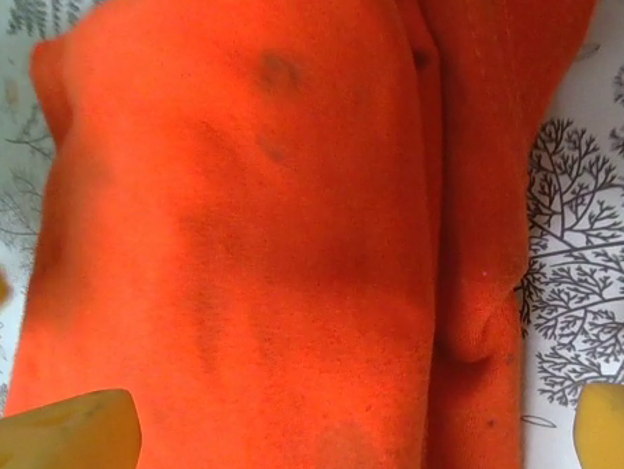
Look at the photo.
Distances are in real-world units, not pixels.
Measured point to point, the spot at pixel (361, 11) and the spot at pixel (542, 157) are 5 cm apart.
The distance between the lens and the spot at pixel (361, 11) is 10 cm.
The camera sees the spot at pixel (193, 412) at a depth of 12 cm.
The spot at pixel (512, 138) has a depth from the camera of 10 cm.
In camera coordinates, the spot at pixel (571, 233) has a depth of 11 cm.
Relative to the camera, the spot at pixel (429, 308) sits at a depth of 10 cm.
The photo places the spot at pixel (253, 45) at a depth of 11 cm.
